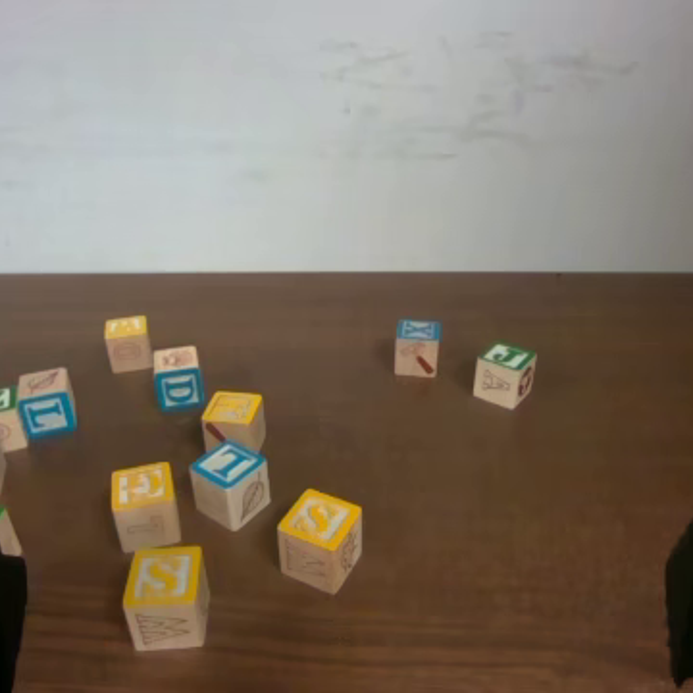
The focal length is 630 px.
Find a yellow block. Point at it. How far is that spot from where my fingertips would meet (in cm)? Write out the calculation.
Where the fingertips would meet: at (312, 573), depth ≈ 9.5 cm
Yellow block: at (322, 518), depth ≈ 29.4 cm
Forward = object depth - fingertip depth = 29.4 - 9.5 = 19.9 cm
Right of the fingertips ≈ 0.4 cm
Down from the fingertips ≈ 4.7 cm
Straight-line distance = √(forward² + right² + down²) = √(19.9² + 0.4² + 4.7²) = 20.5 cm
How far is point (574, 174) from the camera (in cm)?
59.2
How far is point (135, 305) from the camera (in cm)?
59.9
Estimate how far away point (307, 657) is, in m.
0.274
